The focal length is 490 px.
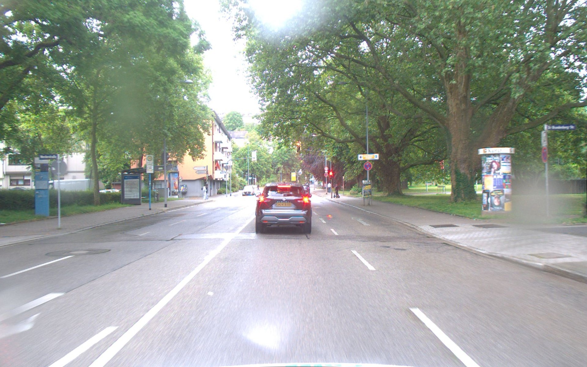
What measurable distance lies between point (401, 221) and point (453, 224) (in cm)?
303

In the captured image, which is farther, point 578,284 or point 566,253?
point 566,253

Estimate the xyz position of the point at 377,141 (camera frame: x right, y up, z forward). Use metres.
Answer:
(7.66, 3.58, 47.58)

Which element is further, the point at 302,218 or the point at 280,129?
the point at 280,129

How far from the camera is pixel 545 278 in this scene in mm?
8250

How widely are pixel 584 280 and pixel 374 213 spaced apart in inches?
788

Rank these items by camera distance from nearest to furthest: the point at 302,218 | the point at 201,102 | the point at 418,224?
the point at 302,218
the point at 418,224
the point at 201,102

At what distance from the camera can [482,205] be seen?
2609cm

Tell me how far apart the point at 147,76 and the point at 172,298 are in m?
20.2

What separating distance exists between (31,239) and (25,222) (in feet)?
19.4

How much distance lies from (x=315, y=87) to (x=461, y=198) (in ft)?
48.4

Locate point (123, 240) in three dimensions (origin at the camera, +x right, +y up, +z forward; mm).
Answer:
(-5261, -1712, 14881)

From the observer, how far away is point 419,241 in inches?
574

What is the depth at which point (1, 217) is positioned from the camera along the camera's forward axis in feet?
69.9

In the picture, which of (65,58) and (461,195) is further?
(461,195)

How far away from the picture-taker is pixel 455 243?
46.3ft

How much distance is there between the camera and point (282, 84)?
3474 centimetres

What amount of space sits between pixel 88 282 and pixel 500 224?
1487cm

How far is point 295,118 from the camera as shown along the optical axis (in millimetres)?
47408

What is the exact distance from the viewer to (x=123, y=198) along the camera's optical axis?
145 feet

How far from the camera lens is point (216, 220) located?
22139 millimetres

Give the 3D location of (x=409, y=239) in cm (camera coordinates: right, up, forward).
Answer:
(334, -169, 1478)

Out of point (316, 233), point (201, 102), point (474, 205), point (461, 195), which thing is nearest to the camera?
point (316, 233)
